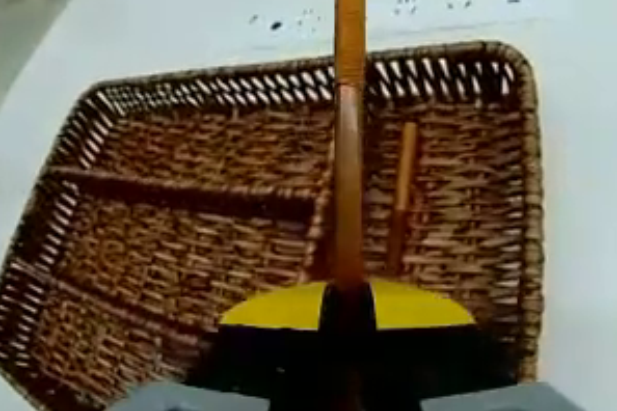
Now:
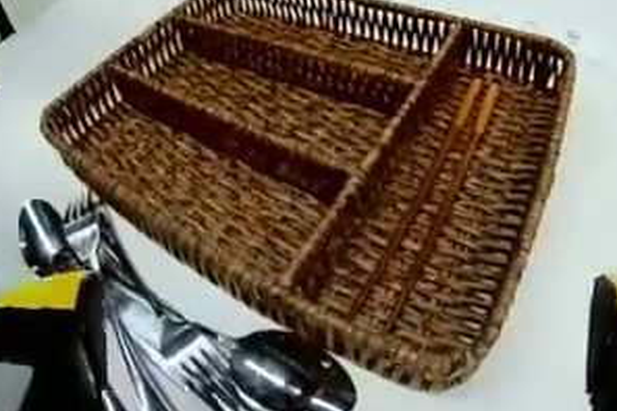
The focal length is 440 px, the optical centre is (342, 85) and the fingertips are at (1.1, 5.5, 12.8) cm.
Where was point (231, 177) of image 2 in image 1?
[169, 358]
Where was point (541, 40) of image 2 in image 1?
[471, 48]
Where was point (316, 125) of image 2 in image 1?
[232, 264]
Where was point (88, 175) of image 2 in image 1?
[48, 386]
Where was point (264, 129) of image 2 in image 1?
[179, 290]
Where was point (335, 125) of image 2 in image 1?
[252, 258]
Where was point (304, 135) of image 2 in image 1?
[223, 284]
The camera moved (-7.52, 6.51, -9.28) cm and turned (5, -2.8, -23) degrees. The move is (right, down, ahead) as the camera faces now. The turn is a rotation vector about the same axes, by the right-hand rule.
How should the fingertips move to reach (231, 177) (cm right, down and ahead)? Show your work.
In image 1: (169, 358)
Lens distortion: too large to triangulate
Depth by eye: about 30.0 cm
Right of the camera: about -7.8 cm
Down from the camera: about 6.5 cm
From the fingertips = (right, down, depth) - fingertips = (-7.8, 6.5, 30.0) - (1.1, 5.5, 12.8) = (-8.9, 1.0, 17.2) cm
Is that point where the fingertips would close? no
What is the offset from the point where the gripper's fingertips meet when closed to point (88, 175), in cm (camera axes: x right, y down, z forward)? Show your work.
In image 1: (48, 386)
Lens distortion: too large to triangulate
Depth by eye: about 26.8 cm
Right of the camera: about -17.9 cm
Down from the camera: about 6.3 cm
From the fingertips = (right, down, depth) - fingertips = (-17.9, 6.3, 26.8) - (1.1, 5.5, 12.8) = (-19.0, 0.8, 14.0) cm
Is that point where the fingertips would close? no
